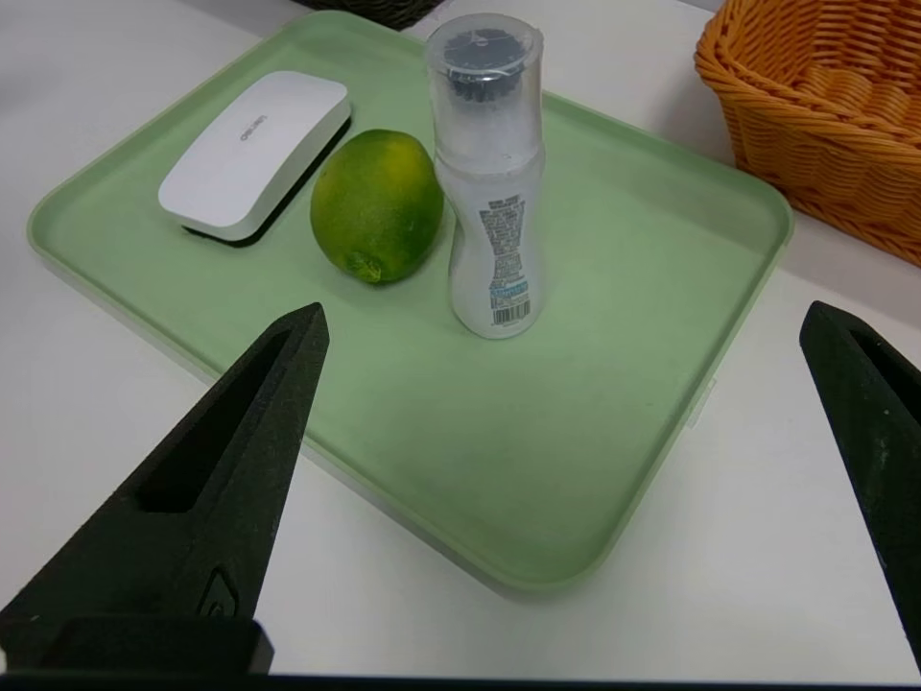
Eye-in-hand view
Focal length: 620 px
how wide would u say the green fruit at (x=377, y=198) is 63 mm
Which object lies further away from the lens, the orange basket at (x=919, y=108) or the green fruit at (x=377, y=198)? The orange basket
